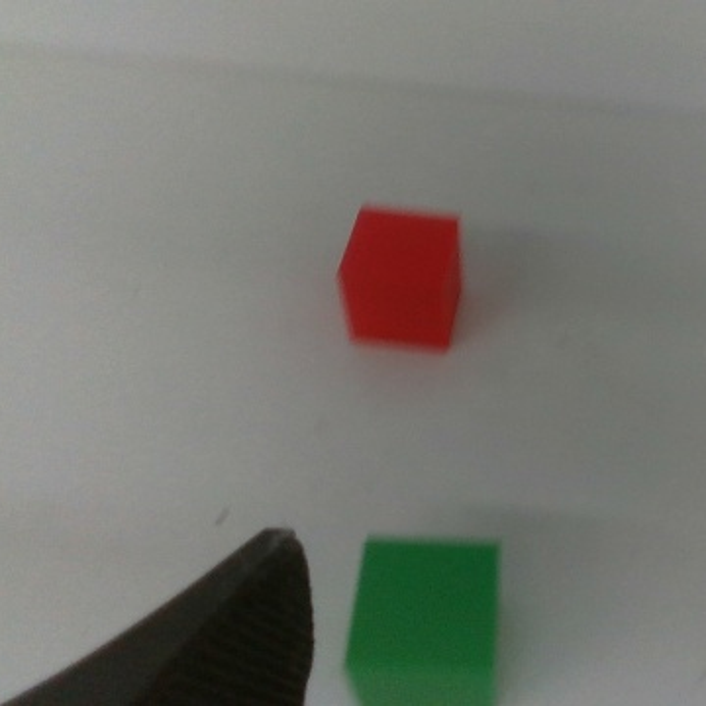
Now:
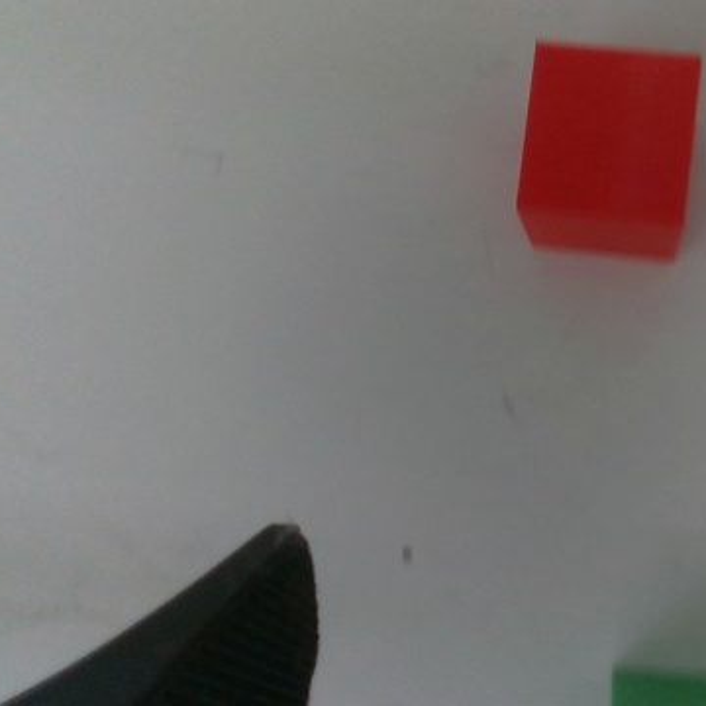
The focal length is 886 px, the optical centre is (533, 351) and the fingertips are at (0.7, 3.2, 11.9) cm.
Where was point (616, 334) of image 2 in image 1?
[404, 388]
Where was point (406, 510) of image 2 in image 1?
[234, 487]
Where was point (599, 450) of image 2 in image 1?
[385, 451]
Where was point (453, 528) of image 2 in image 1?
[268, 500]
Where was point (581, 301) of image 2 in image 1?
[381, 368]
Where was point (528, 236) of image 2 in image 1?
[347, 312]
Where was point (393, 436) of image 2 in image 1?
[235, 437]
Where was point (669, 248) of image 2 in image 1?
[444, 340]
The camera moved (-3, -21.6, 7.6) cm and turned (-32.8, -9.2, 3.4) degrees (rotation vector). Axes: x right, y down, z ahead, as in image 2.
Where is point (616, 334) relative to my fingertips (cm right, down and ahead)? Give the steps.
In image 1: (404, 388)
Lens distortion: small
Without the rotation = (404, 388) rotated by (32.8, 9.2, -3.4) degrees = (528, -162)
Disparity in y = -162 - 334 = -496 px
Pixels from centre = -162 - 351 = -513 px
Depth = (focal length × move down - pixels from centre × move ahead) / disparity = (886 × (-21.6) - (-513) × 7.6) / (-496) = (-19137.6 - (-3898.8)) / (-496) = -15238.8 / (-496) = 30.7 cm
Right of the camera = (x - centre x) × depth / focal length = (616 - 533) × 30.7 / 886 = 2.9 cm
Down from the camera = (y - centre y) × depth / focal length = (334 - 351) × 30.7 / 886 = -0.6 cm
From the fingertips = (right, down, depth) - fingertips = (2.9, -0.6, 30.7) - (0.7, 3.2, 11.9) = (2.2, -3.8, 18.8) cm
Between the fingers? no
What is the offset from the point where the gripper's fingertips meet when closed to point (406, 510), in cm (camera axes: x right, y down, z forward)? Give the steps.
In image 1: (234, 487)
Lens distortion: small
Without the rotation = (234, 487) rotated by (32.8, 9.2, -3.4) degrees = (366, -26)
Disparity in y = -26 - 510 = -536 px
Pixels from centre = -26 - 351 = -377 px
Depth = (focal length × move down - pixels from centre × move ahead) / disparity = (886 × (-21.6) - (-377) × 7.6) / (-536) = (-19137.6 - (-2865.2)) / (-536) = -16272.4 / (-536) = 30.4 cm
Right of the camera = (x - centre x) × depth / focal length = (406 - 533) × 30.4 / 886 = -4.4 cm
Down from the camera = (y - centre y) × depth / focal length = (510 - 351) × 30.4 / 886 = 5.5 cm
From the fingertips = (right, down, depth) - fingertips = (-4.4, 5.5, 30.4) - (0.7, 3.2, 11.9) = (-5.1, 2.3, 18.5) cm
Between the fingers? no
